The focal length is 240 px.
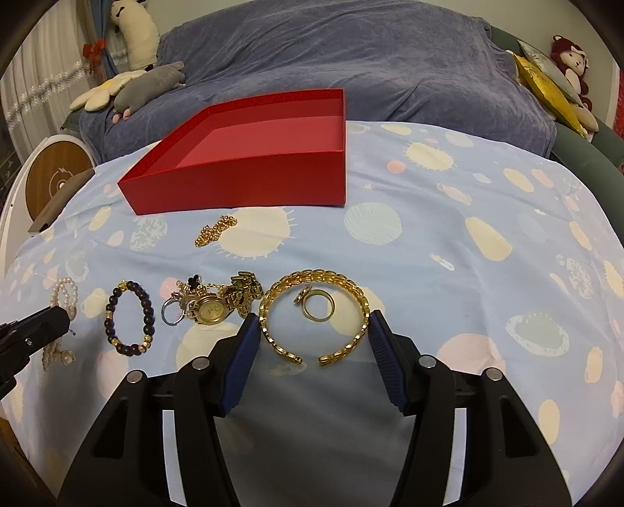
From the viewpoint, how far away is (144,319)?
0.14 meters

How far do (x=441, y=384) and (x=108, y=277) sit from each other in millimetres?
259

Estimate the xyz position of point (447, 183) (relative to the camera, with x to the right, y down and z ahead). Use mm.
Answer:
(139, -72, 213)

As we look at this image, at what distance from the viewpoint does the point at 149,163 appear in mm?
234

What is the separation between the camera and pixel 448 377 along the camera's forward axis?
64mm

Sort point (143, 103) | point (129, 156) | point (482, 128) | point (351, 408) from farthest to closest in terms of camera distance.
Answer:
point (143, 103) → point (482, 128) → point (129, 156) → point (351, 408)

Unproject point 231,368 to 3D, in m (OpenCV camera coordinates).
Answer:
(-0.029, 0.041, 0.075)

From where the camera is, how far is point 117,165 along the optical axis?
0.35 m

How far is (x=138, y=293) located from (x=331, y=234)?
0.533ft

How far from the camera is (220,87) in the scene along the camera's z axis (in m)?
0.73

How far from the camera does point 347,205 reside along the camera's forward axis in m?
0.20

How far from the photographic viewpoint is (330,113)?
0.34m

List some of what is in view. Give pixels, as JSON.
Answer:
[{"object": "red box", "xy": [250, 156]}, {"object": "gold bangle", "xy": [312, 312]}]

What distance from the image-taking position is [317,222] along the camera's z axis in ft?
0.61

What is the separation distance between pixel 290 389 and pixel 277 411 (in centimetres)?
1.4

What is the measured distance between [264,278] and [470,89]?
0.97 metres

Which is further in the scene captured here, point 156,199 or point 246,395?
point 156,199

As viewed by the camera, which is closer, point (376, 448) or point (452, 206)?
point (376, 448)
